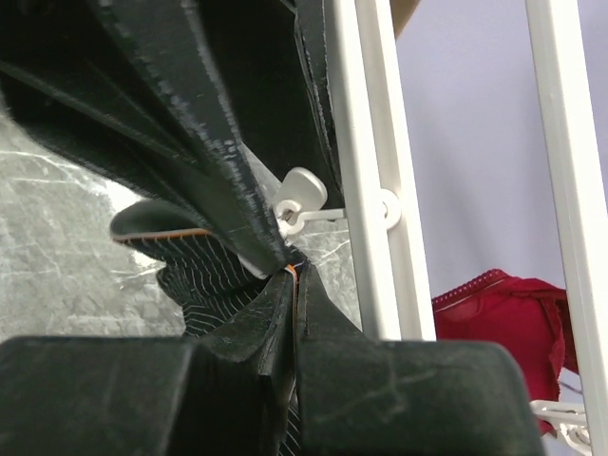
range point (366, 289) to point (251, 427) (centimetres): 5
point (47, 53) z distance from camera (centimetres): 8
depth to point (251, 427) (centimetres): 6
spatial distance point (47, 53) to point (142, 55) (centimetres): 4
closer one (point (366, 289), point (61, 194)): point (366, 289)
